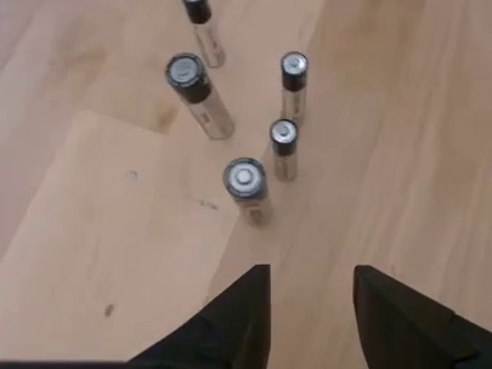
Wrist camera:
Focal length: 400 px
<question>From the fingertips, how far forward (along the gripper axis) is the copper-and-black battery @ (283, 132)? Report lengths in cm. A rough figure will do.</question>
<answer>4 cm</answer>
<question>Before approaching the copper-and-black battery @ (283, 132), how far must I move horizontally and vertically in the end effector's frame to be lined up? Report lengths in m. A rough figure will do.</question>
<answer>0.01 m left, 0.04 m up</answer>
